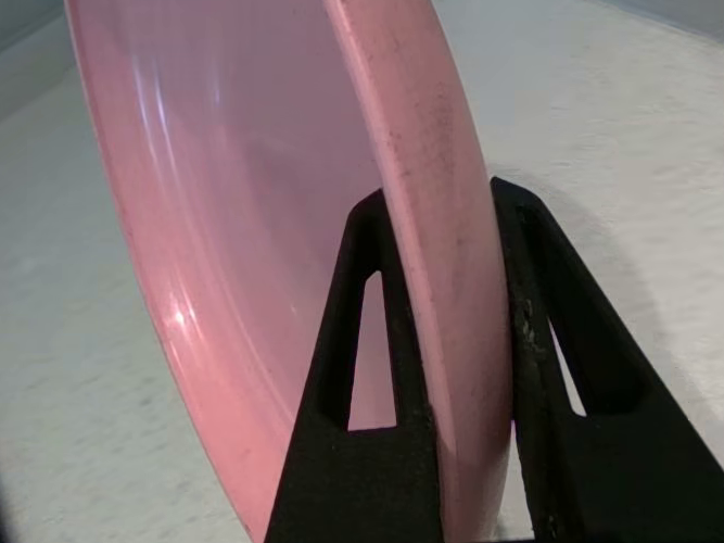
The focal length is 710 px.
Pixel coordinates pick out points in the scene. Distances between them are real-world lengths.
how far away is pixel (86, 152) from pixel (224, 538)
About 14.1 in
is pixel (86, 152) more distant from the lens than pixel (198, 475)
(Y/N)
Y
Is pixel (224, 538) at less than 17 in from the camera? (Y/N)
Y
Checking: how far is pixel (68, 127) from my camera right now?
About 23.2 in
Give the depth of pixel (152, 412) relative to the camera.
About 14.1 in
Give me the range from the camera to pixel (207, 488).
About 12.4 in
